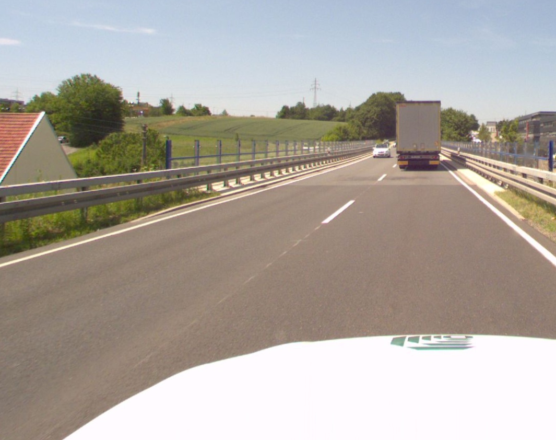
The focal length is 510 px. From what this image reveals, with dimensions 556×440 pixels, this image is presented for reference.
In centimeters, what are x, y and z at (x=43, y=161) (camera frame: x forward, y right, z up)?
(4879, -1831, 515)

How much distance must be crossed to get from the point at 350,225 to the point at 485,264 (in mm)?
3964

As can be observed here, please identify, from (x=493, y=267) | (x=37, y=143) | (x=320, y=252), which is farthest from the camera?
(x=37, y=143)

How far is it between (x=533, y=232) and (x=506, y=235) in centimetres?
55

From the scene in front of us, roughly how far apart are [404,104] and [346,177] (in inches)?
244

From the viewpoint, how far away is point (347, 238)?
8502 mm

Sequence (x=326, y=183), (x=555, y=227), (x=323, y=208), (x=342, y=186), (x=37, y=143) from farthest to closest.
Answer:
(x=37, y=143), (x=326, y=183), (x=342, y=186), (x=323, y=208), (x=555, y=227)

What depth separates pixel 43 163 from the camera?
48835 millimetres

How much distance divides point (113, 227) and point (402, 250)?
20.8 ft

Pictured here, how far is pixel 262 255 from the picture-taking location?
773cm

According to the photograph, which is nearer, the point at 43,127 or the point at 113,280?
the point at 113,280

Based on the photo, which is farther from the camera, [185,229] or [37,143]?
[37,143]

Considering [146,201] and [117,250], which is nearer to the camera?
[117,250]

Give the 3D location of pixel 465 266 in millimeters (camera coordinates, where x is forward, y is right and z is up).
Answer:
(6151, 2342, -624)

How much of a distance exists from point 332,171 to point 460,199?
52.8 feet

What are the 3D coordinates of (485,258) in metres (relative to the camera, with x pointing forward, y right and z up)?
(6.40, 2.73, -0.56)

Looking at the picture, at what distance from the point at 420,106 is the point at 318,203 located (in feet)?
50.6

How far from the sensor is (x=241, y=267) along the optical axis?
277 inches

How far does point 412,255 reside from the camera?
22.6 ft

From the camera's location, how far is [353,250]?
24.6ft

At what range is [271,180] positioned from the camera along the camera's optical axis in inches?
870

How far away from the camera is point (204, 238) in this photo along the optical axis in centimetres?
949

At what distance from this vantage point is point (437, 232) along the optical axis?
340 inches
